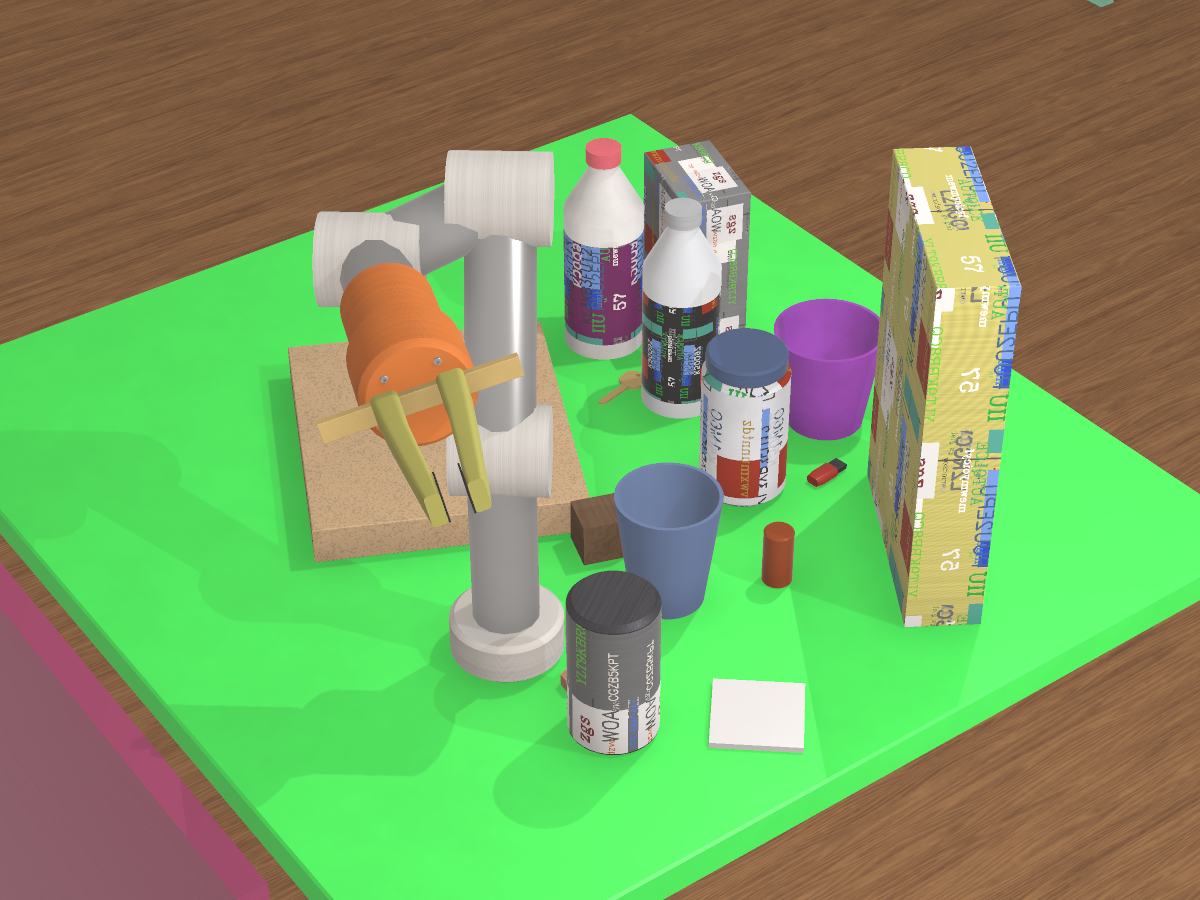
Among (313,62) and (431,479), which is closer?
(431,479)

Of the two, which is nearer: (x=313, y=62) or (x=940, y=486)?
(x=940, y=486)

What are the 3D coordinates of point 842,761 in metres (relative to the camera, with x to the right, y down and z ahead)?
(0.171, 0.220, 1.722)

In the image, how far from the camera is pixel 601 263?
6.741 ft

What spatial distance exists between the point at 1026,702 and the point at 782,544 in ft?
4.462

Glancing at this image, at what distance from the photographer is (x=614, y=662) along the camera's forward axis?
1669 millimetres

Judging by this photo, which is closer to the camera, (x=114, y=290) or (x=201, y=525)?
(x=201, y=525)

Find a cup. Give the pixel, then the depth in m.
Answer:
(829,365), 1.959 m

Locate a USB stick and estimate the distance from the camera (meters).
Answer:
(826, 472), 1.972 meters

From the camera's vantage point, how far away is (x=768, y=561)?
1857mm

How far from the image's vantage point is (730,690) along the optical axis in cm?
177.3

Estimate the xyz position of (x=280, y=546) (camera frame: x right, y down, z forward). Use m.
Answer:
(-0.251, 0.076, 1.914)

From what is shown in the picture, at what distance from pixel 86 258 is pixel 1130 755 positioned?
1.883 metres

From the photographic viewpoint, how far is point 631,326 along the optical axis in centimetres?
210.5

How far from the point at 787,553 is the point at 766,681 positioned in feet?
0.381

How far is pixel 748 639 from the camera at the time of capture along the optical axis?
1825 millimetres

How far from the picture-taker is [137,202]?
4093 millimetres

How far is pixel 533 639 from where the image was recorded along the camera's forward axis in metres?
1.773

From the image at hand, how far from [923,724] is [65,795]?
0.602 m
